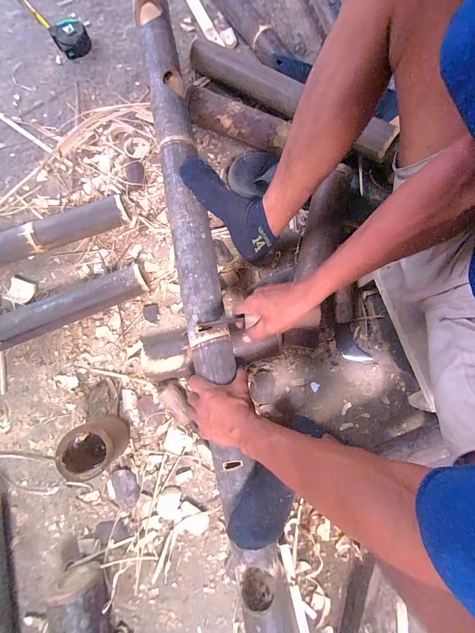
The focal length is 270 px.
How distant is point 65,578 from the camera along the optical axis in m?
0.475

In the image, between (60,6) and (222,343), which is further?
(60,6)

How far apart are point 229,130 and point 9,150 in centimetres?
53.1

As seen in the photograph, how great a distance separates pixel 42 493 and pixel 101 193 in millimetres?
642

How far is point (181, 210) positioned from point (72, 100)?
480mm

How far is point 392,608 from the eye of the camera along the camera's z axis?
46.1 cm

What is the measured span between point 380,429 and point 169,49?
901 mm

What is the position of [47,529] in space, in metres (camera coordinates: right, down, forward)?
(-0.361, 0.405, 0.518)

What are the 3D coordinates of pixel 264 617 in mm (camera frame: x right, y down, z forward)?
(43, 485, 439)

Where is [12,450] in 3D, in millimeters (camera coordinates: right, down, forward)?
(-448, 266, 542)

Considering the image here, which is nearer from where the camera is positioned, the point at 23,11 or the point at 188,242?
the point at 188,242

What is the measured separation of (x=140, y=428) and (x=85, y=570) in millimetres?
247

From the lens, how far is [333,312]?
0.601 metres

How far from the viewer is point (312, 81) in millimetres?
381

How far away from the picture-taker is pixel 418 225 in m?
0.316

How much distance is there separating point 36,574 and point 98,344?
16.88 inches

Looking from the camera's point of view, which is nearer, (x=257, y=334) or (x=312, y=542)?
(x=257, y=334)

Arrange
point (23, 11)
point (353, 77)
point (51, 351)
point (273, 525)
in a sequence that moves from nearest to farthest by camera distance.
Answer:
point (353, 77) < point (273, 525) < point (51, 351) < point (23, 11)

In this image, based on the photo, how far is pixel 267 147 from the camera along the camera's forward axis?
24.31 inches

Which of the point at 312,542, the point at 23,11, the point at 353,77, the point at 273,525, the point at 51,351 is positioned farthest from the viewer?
the point at 23,11

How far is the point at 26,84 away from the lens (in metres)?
0.683

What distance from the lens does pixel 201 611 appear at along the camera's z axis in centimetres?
50.3

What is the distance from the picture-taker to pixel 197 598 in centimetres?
50.5
